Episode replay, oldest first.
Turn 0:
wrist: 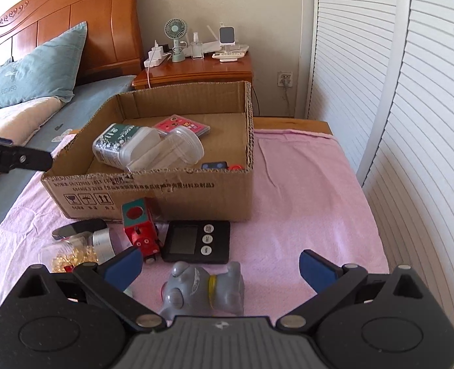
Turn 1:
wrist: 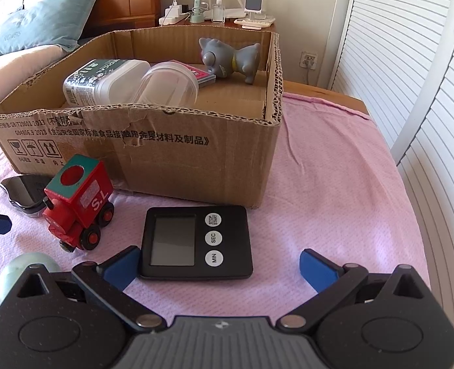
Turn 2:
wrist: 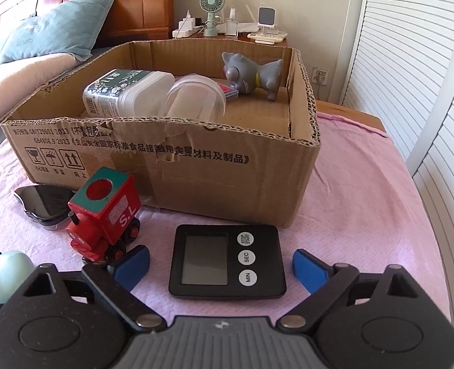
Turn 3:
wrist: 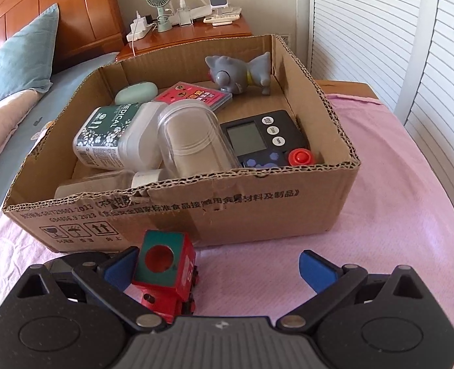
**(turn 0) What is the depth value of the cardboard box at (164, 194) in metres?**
0.241m

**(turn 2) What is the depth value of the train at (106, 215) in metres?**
0.122m

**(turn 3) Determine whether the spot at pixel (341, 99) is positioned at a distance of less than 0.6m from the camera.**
yes

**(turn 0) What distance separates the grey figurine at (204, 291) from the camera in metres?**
0.182m

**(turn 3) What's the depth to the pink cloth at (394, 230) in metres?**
0.168m

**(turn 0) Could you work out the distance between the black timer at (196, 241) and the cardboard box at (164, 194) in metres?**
0.059m

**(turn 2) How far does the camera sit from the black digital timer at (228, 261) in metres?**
0.145m

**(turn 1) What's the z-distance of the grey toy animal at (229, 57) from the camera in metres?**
0.257m

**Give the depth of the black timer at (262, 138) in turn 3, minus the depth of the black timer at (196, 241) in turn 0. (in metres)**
-0.038m

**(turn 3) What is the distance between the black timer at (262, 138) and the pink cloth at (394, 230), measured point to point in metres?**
0.141m

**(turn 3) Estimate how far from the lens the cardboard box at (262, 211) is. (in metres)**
0.141m

